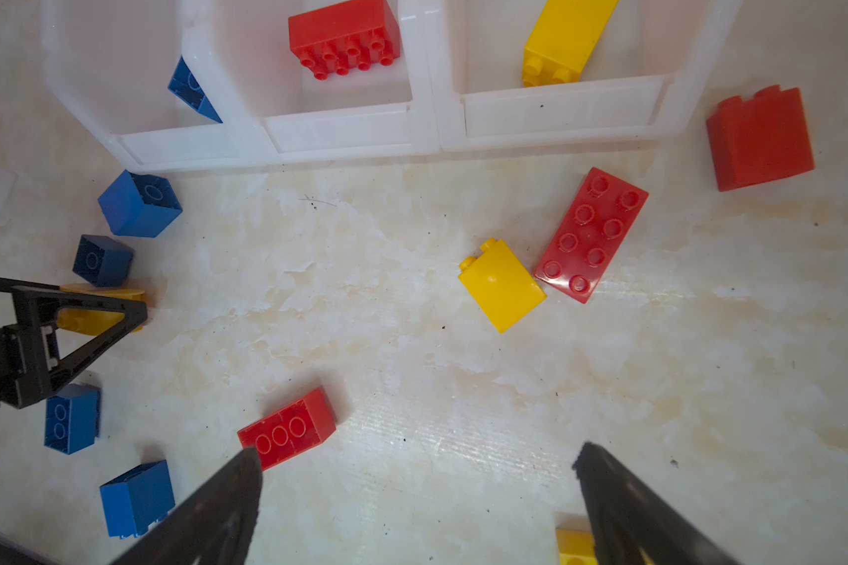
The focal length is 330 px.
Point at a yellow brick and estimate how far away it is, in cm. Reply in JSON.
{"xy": [572, 22], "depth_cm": 16.8}
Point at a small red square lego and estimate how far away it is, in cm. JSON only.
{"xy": [761, 148], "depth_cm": 16.5}
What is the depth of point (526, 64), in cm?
17.8
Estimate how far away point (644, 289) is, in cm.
19.4
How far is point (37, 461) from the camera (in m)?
0.337
